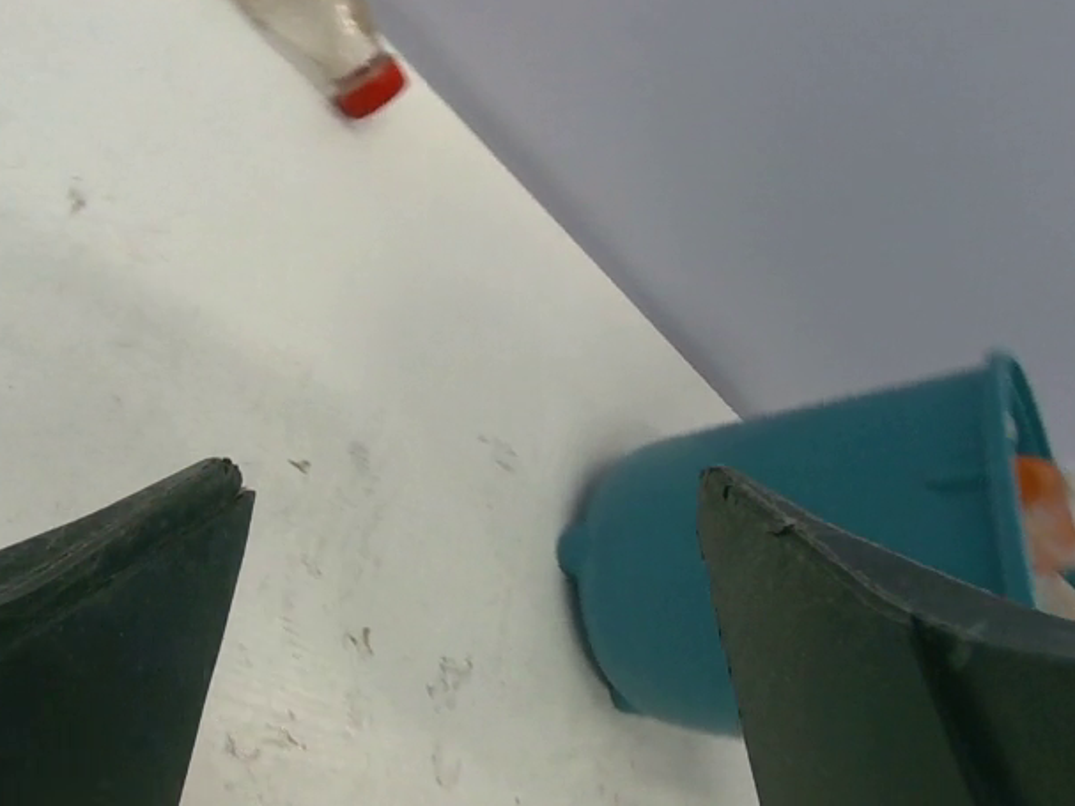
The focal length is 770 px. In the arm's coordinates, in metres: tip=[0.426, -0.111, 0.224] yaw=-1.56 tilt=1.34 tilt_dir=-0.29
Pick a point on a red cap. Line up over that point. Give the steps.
Red cap: at (374, 87)
Where the gripper would land: (24, 544)
Error right in the picture ≈ 0.121 m
Error up in the picture ≈ 0.260 m
Picture right, in the arm's axes = (cos(yaw), sin(yaw)) = (cos(-1.56), sin(-1.56)) = (0.011, -1.000)
Picture up, in the arm's axes = (-sin(yaw), cos(yaw)) = (1.000, 0.011)
Move = error right × picture right + error up × picture up = 0.121 × (0.011, -1.000) + 0.260 × (1.000, 0.011) = (0.261, -0.118) m
New position = tip + move = (0.426, -0.111) + (0.261, -0.118) = (0.687, -0.229) m
Length of the move = √(0.261² + (-0.118)²) = 0.286 m
Lined up to begin with (within 0.02 m)? 0.286 ≥ 0.02, so no
